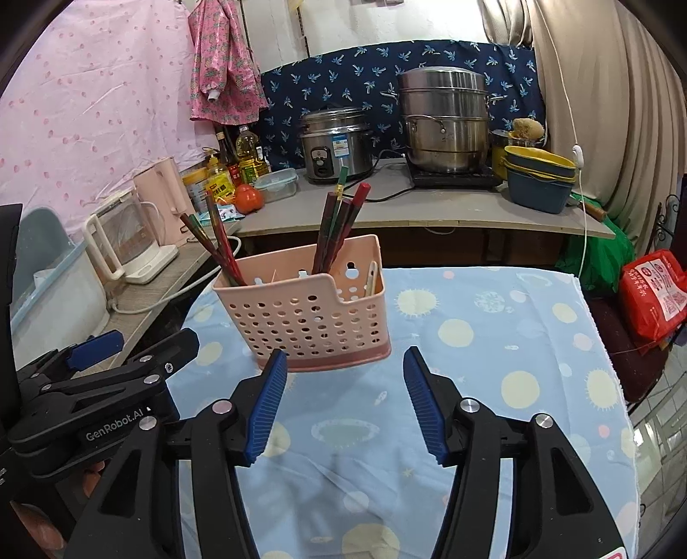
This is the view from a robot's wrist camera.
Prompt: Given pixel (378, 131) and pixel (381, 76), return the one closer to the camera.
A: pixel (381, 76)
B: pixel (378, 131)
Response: A: pixel (381, 76)

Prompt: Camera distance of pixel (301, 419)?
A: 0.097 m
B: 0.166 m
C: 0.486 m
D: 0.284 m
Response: D: 0.284 m

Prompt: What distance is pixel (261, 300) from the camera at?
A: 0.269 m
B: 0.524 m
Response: A: 0.269 m

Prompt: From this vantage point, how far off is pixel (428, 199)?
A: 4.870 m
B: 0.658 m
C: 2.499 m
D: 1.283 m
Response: B: 0.658 m

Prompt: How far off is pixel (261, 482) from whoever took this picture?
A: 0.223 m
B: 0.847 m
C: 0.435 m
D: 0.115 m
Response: A: 0.223 m

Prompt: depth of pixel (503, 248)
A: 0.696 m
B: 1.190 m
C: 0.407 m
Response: A: 0.696 m

